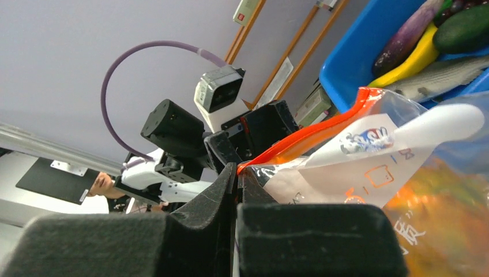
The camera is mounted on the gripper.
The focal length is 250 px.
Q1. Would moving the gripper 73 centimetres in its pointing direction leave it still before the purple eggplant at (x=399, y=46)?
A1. No.

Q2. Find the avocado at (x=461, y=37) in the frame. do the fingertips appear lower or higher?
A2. Lower.

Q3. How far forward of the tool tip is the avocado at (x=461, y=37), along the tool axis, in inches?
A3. Roughly 10.1 inches.

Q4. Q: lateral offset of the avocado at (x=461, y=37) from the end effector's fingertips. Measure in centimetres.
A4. Right 30.8 centimetres.

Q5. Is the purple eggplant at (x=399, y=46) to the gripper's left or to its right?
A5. Right.

